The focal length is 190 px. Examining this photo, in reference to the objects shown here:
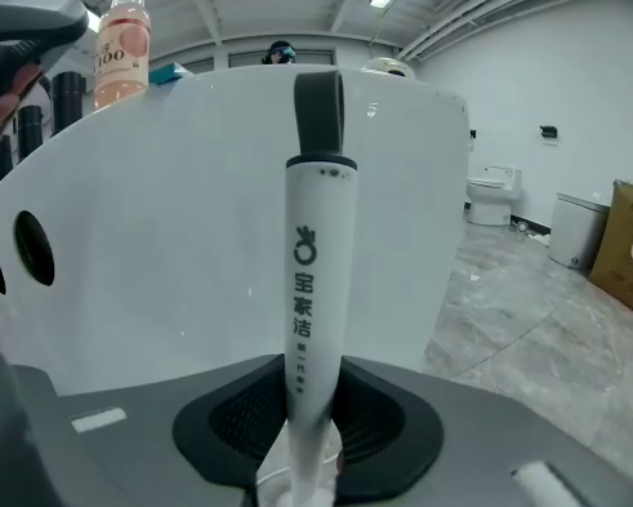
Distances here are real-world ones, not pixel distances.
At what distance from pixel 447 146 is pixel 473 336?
0.583 meters

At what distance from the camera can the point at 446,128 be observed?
0.168 metres

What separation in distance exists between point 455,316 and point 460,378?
0.808 feet

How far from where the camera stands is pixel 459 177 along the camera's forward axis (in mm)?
193

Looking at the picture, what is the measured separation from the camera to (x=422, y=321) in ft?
0.890

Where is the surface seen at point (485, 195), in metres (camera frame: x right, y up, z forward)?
(1.545, 0.532, 1.415)

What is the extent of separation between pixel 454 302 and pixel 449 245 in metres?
0.561

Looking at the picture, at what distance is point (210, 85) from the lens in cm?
12.6

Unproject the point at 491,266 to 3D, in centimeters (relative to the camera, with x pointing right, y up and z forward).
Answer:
(94.0, -6.6, 83.5)

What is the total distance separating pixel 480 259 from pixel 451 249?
1.009 meters

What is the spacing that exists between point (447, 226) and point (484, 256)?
1.115 m

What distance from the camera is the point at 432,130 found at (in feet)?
0.543

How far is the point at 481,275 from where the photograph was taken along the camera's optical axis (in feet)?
2.526

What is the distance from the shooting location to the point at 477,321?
0.522 m

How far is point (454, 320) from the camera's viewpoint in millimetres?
547

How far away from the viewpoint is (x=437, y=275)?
240 mm

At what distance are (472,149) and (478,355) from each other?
2738 millimetres

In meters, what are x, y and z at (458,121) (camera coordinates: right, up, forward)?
(0.162, 0.149, 0.167)
